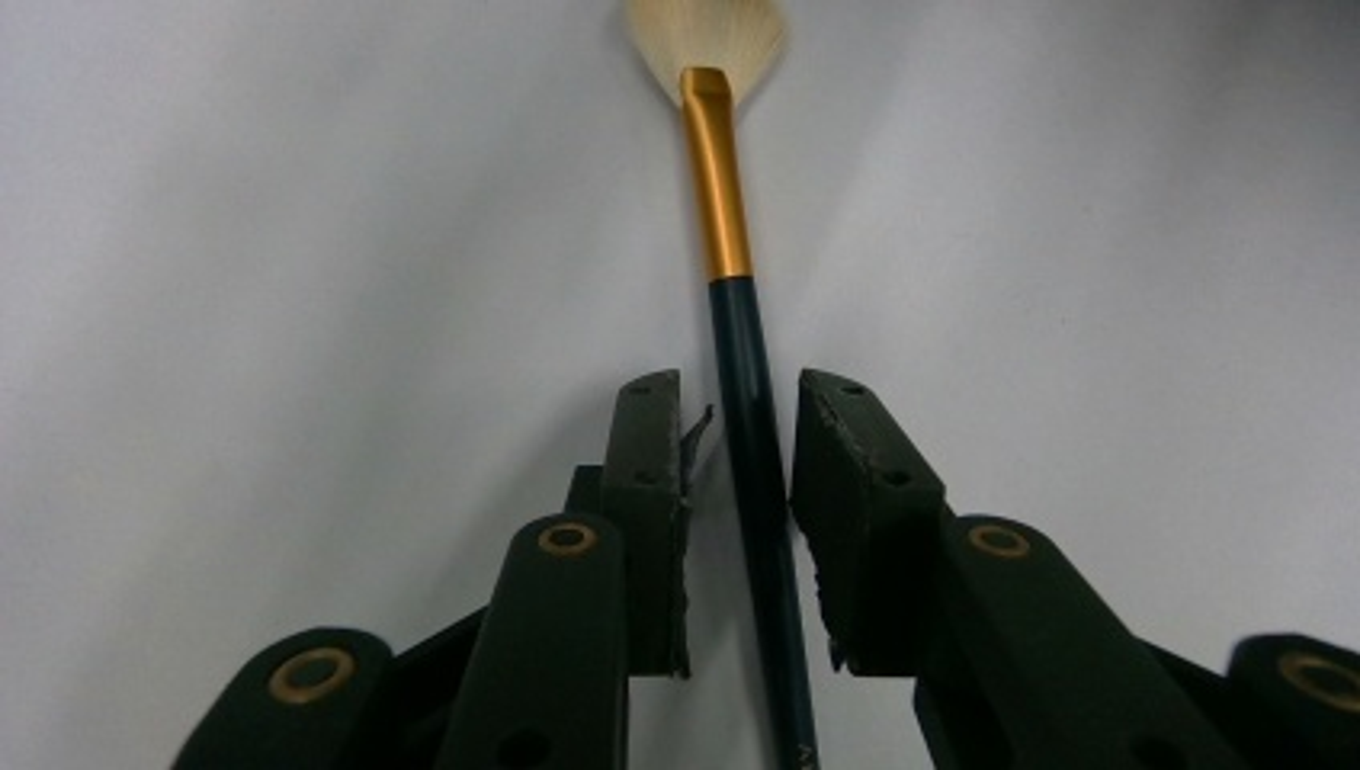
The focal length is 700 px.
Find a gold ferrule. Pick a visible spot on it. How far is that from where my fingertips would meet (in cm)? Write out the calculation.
Where the fingertips would meet: pixel (739, 431), depth: about 11.4 cm
Gold ferrule: pixel (707, 91), depth: about 10.7 cm
Ahead = object depth - fingertip depth = 10.7 - 11.4 = -0.7 cm
Right of the fingertips: about -0.5 cm
Down from the fingertips: about -5.3 cm
Straight-line distance = sqrt(ahead^2 + right^2 + down^2) = sqrt((-0.7)^2 + (-0.5)^2 + (-5.3)^2) = 5.4 cm
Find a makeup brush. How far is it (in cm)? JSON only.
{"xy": [710, 40], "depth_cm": 11.0}
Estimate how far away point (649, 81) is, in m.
0.118
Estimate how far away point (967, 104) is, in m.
0.123
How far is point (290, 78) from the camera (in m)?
0.113
